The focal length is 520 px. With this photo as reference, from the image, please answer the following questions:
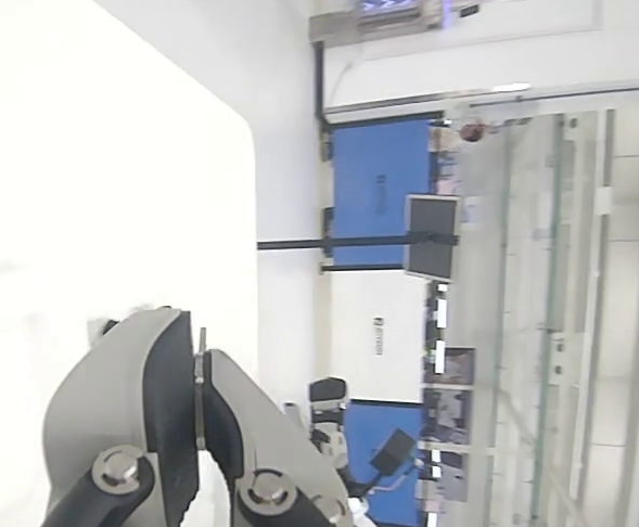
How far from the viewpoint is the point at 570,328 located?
254.18 inches

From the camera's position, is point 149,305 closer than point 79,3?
No

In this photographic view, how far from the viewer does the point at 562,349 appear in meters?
6.443

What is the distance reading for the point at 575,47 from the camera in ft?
14.328

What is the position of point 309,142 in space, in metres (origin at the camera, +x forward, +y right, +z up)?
(4.617, -0.094, 0.995)

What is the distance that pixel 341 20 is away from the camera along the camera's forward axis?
4552 mm

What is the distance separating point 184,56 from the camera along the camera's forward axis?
92.09 inches

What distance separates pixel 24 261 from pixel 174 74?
31.7 cm

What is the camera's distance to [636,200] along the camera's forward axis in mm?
6326

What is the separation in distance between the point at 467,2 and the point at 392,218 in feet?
5.509

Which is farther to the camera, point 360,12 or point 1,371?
point 360,12

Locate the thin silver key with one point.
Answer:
(200, 406)

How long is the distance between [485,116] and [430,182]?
63.4 centimetres

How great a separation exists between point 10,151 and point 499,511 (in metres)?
7.065

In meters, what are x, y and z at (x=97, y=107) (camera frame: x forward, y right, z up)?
(0.410, -0.176, 0.127)

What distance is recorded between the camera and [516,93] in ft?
14.757

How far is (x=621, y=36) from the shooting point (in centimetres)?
430.3

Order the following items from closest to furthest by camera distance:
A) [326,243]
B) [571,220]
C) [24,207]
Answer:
[24,207] < [326,243] < [571,220]
